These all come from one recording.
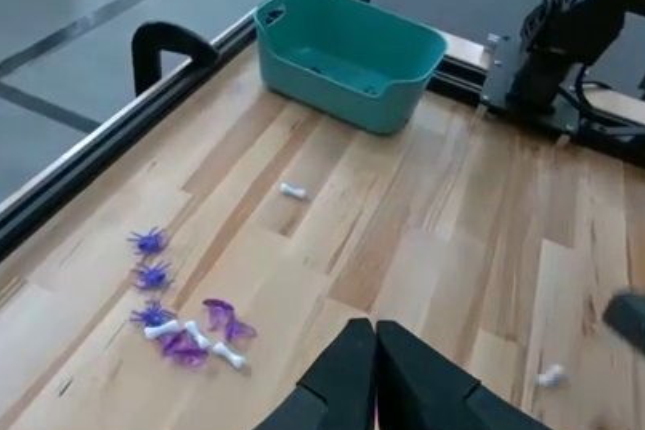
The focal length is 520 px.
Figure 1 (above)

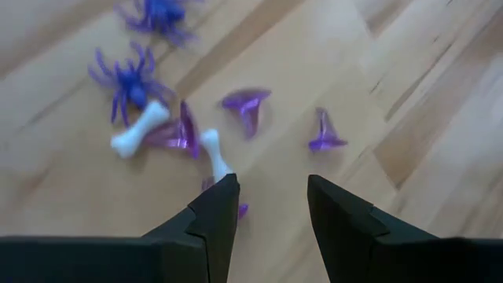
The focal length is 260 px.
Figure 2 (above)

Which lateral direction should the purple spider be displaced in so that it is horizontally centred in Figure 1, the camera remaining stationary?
right

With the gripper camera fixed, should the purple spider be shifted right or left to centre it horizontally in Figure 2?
right

